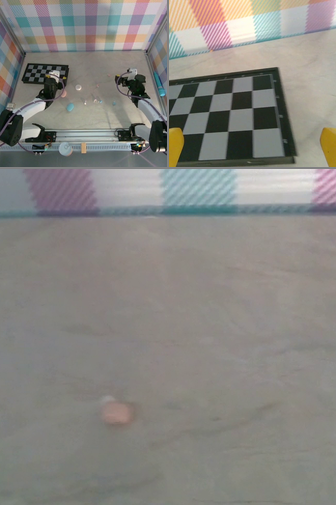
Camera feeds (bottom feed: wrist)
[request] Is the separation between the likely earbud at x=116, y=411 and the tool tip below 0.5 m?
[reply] Yes
